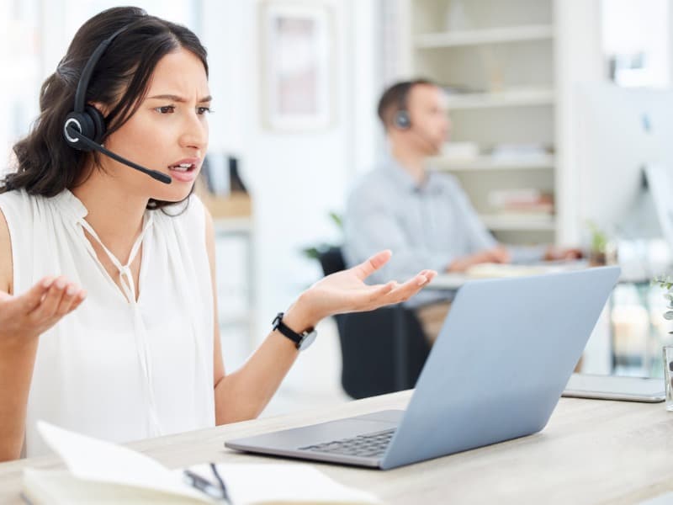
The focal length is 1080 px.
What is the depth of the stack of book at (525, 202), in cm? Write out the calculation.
Edge pixels: (487, 200), (554, 203)
Physical size: about 33.5 cm
Size in the image = sqrt((554 - 487)^2 + (203 - 200)^2) = 67 px
Depth = focal length * physical size / size in the image = 1080 * 33.5 / 67 = 540.0 cm
